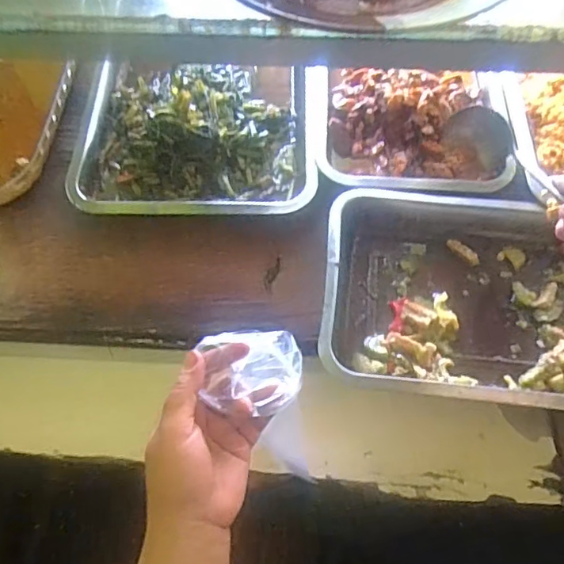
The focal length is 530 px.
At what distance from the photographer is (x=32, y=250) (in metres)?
0.55

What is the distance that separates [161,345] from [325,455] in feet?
0.60

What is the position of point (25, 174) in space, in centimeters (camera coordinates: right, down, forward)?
(-26.8, -11.2, 56.0)

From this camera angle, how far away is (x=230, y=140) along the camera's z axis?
574 mm

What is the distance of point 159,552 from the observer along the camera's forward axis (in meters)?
0.33

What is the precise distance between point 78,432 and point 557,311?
0.58 meters

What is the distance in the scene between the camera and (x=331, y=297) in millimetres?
481

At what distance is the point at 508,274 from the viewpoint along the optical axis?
0.53 metres

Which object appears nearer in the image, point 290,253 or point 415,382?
point 415,382

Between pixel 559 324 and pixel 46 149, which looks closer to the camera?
pixel 559 324

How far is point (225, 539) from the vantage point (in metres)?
0.35

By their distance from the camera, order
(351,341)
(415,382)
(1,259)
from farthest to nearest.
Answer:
(1,259) > (351,341) > (415,382)

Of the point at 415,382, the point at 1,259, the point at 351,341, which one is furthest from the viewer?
the point at 1,259

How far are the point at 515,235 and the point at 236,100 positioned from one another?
33.1 centimetres

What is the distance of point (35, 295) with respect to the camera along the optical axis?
20.46 inches

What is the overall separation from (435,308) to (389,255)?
0.232 ft

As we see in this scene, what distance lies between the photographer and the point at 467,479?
0.48 metres

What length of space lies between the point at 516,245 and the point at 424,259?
0.314ft

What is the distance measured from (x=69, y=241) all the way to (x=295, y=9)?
1.164ft

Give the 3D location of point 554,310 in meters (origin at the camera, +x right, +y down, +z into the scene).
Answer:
(0.255, 0.026, 0.500)

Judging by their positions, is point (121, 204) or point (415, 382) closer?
point (415, 382)

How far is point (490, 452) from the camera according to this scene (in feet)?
1.63

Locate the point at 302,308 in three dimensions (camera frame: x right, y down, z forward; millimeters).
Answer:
(20, 26, 521)
